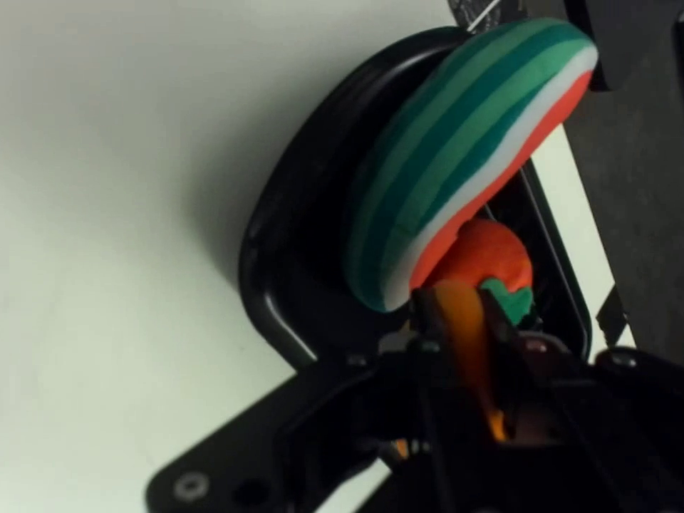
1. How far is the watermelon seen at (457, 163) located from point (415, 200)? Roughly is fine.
Roughly 2 cm
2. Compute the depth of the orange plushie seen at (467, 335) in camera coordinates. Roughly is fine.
Roughly 14 cm
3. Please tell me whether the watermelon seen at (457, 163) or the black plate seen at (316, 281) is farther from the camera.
The black plate
